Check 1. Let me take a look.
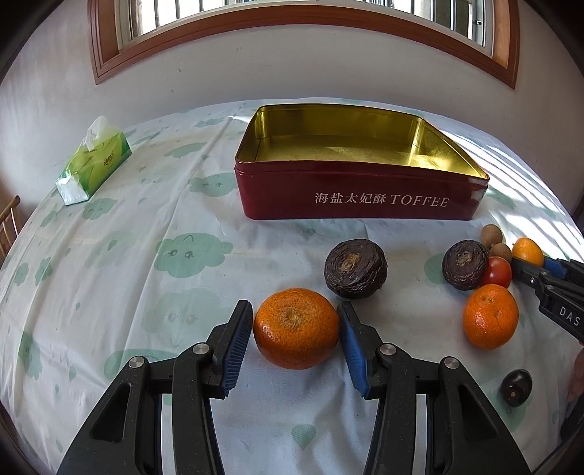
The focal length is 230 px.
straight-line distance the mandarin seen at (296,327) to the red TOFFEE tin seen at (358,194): 111 mm
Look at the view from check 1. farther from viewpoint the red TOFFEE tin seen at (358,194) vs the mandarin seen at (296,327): the red TOFFEE tin
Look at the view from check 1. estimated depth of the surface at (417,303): 128 mm
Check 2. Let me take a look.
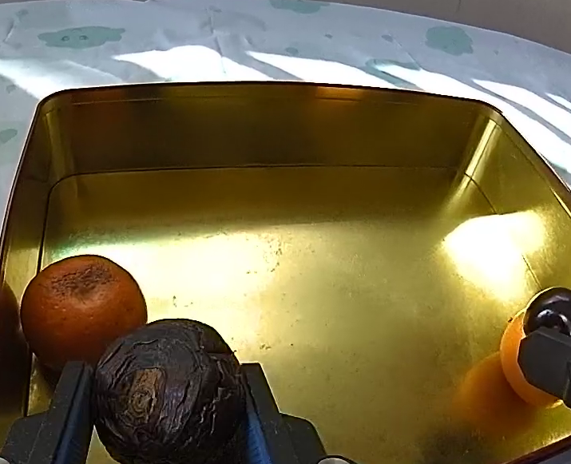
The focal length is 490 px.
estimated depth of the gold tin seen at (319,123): 242 mm
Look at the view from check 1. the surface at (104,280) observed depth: 141 mm
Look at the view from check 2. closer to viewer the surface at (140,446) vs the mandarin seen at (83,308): the surface at (140,446)
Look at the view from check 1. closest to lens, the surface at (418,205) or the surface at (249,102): the surface at (418,205)
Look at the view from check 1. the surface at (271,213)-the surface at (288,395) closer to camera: the surface at (288,395)
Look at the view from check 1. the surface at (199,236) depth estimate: 171 mm
